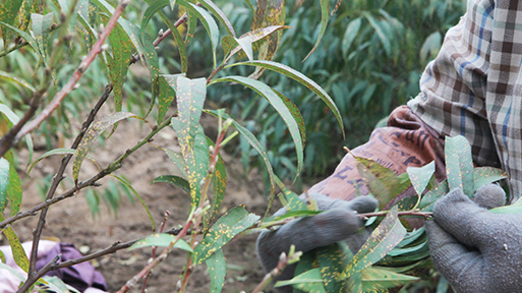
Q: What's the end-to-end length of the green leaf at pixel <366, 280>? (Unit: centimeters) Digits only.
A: 11.9
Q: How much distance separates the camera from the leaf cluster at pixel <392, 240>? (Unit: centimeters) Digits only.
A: 75.6
